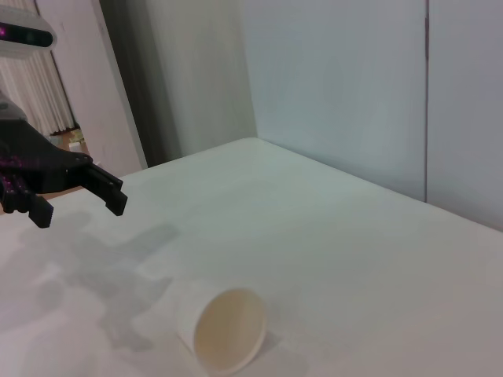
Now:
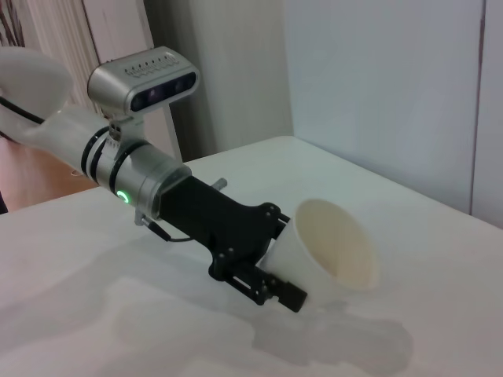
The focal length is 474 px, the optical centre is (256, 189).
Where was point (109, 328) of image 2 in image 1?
[80, 327]
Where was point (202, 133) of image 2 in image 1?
[166, 140]
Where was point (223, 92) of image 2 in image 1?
[186, 97]
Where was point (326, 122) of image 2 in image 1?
[287, 121]
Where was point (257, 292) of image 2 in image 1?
moved
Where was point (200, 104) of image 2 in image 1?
[164, 110]
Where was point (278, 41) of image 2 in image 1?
[238, 45]
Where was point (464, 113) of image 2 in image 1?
[414, 106]
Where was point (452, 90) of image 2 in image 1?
[401, 85]
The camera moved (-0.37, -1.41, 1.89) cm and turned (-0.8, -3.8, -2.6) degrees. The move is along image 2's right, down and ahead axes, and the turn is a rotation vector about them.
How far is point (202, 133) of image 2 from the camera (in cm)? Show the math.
In image 1: (166, 140)
Lens distortion: small
Without the rotation = (166, 140) rotated by (0.8, 3.8, 2.6) degrees = (201, 131)
Parallax in y = 131 - 133 = -2 px, too small to triangulate
Depth by eye: about 183.0 cm
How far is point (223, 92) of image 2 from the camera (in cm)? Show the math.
In image 1: (186, 97)
Lens distortion: small
Without the rotation = (186, 97) rotated by (0.8, 3.8, 2.6) degrees = (222, 88)
Parallax in y = 88 - 92 = -4 px, too small to triangulate
Depth by eye: about 150.3 cm
